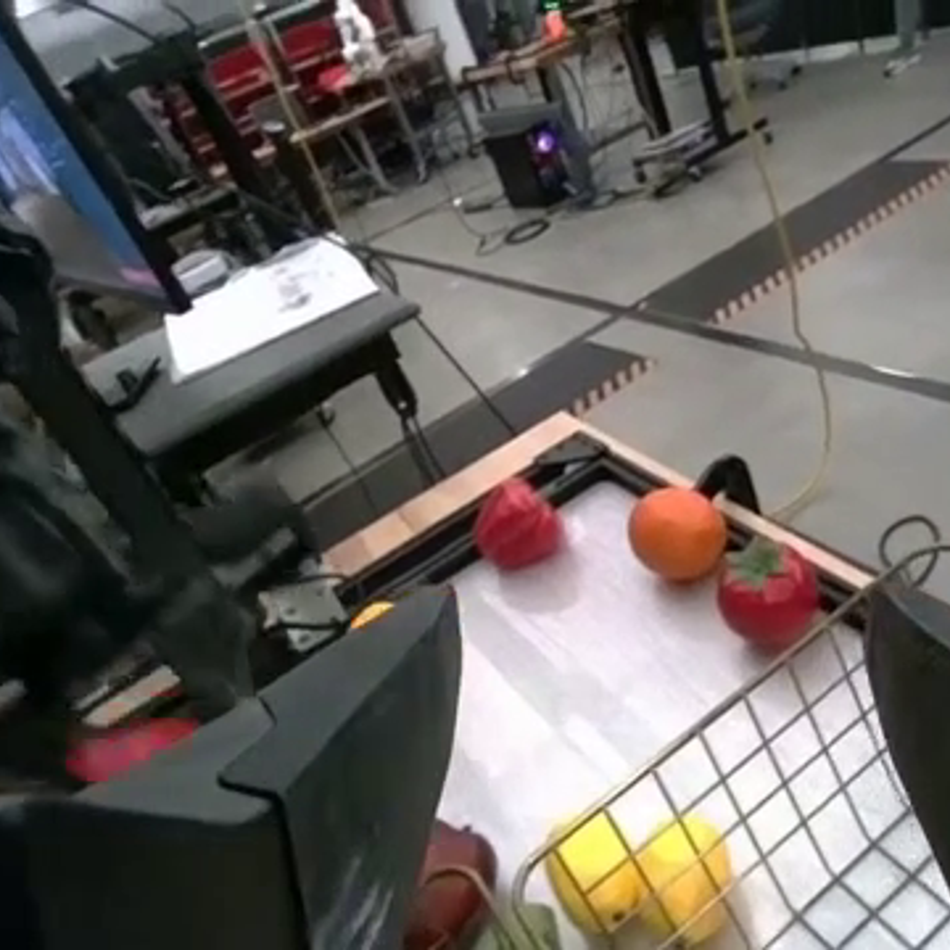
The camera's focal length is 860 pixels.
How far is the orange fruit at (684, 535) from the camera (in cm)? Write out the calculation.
Real span ~ 7.6 cm
Edges: (629, 535), (724, 535)
Span in the image = 724 - 629 = 95 px
Distance = focal length * real span / span in the image = 860 * 7.6 / 95 = 68.8 cm
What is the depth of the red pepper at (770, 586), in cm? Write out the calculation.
Real span ~ 6.9 cm
Edges: (746, 637), (790, 547)
Span in the image = sqrt((790 - 746)**2 + (637 - 547)**2) = 100 px
Distance = focal length * real span / span in the image = 860 * 6.9 / 100 = 59.3 cm
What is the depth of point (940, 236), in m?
3.435
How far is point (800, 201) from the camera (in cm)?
423.0
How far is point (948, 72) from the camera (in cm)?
515.5
